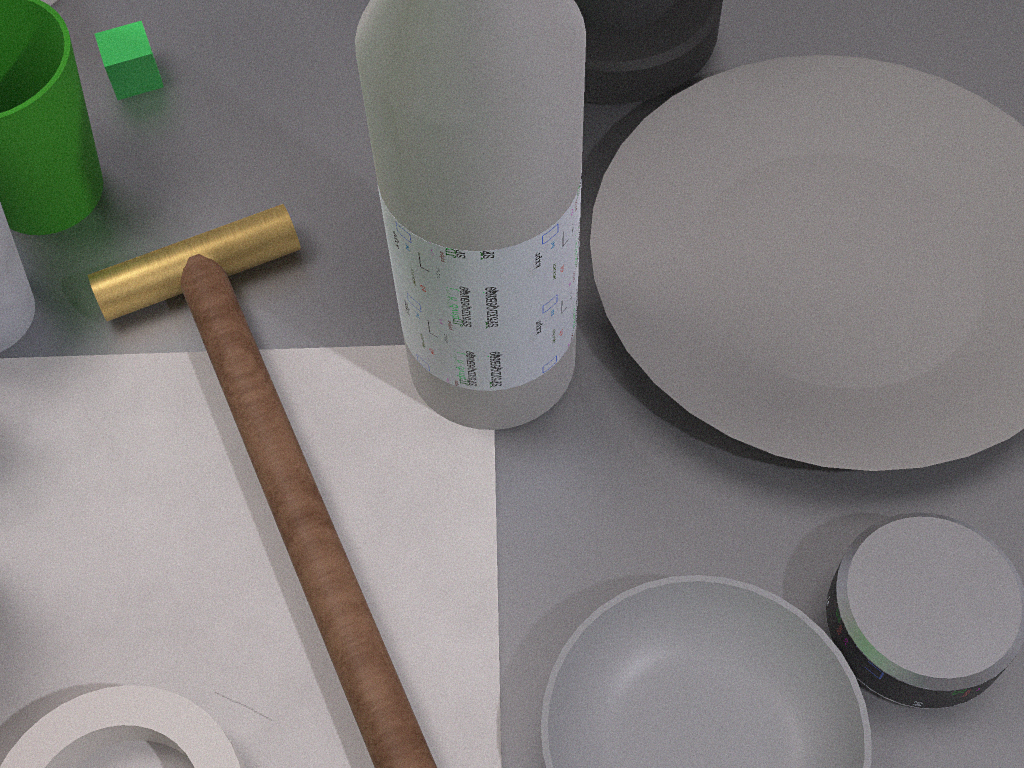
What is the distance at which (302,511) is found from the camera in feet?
2.133

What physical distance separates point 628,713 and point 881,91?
392 millimetres

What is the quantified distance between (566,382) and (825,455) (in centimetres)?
13.5

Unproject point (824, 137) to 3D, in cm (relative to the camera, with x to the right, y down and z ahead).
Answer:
(17.9, -14.1, 78.4)

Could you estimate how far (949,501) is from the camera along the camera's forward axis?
674 millimetres

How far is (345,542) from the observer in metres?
0.669

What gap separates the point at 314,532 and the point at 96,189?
0.262 m

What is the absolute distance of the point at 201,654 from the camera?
0.642 metres

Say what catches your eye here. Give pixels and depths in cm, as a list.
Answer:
- can (926, 610): 60.9 cm
- block (129, 60): 79.7 cm

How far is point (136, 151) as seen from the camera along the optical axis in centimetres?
79.9

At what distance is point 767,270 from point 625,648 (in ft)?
0.761

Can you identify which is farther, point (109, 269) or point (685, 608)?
point (109, 269)

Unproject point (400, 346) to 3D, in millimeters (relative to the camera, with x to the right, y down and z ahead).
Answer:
(-59, -20, 726)

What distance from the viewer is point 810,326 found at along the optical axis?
0.723 meters

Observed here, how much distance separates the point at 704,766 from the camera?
1.993 ft

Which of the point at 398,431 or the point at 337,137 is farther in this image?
the point at 337,137

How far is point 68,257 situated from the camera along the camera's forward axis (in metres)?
0.761

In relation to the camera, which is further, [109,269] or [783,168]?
[783,168]
